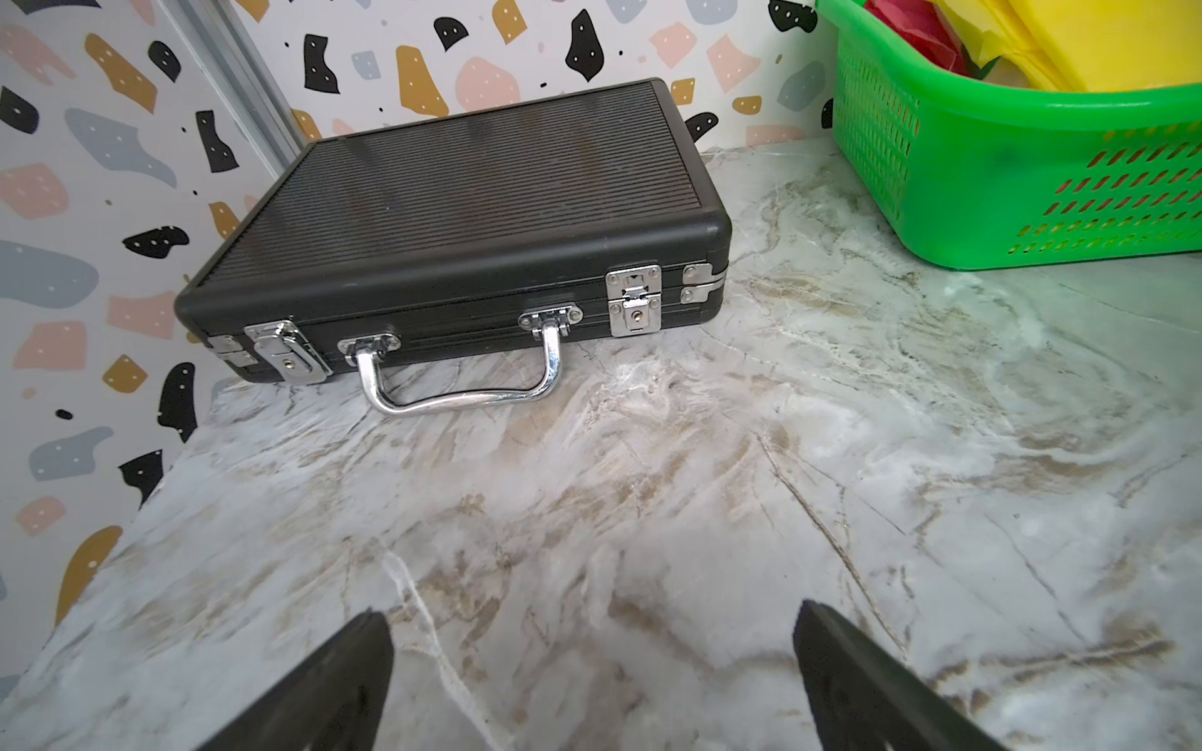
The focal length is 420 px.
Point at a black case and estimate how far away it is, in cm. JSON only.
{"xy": [432, 228], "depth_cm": 23.3}
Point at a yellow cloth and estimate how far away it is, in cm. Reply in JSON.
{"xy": [991, 29], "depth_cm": 21.4}
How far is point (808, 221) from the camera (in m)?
0.295
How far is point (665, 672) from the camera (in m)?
0.148
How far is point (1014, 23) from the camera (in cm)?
21.3
